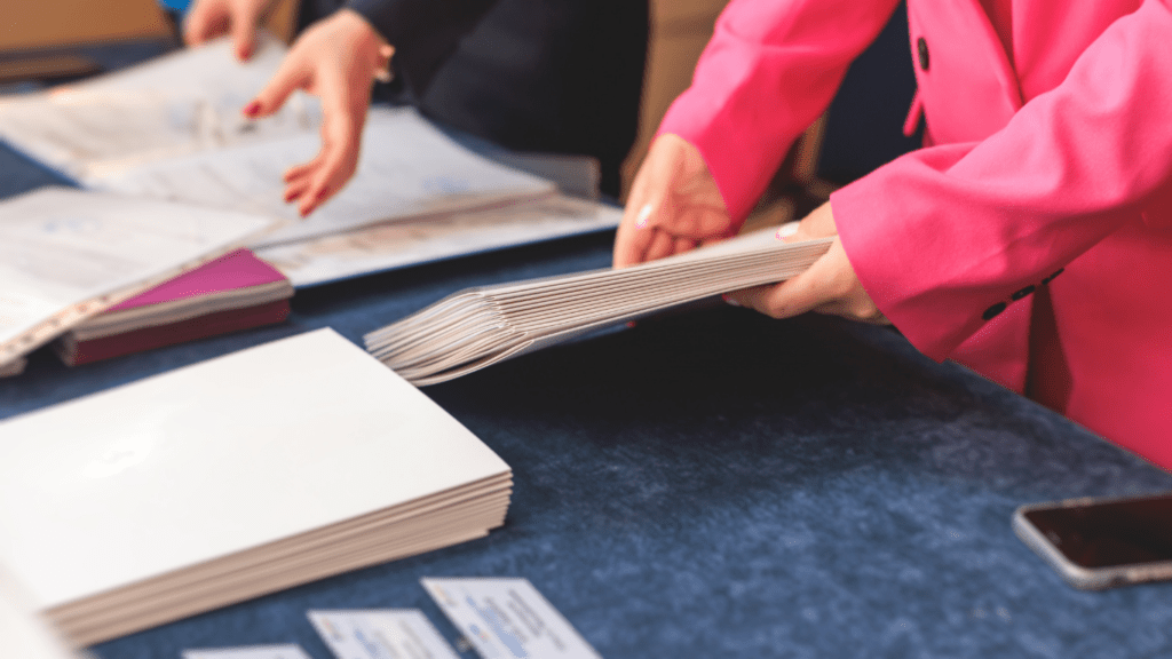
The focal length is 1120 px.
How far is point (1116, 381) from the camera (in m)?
0.735
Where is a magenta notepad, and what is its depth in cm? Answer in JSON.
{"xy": [208, 280], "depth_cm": 77.5}
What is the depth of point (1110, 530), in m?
0.552
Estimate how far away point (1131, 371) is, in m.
0.727
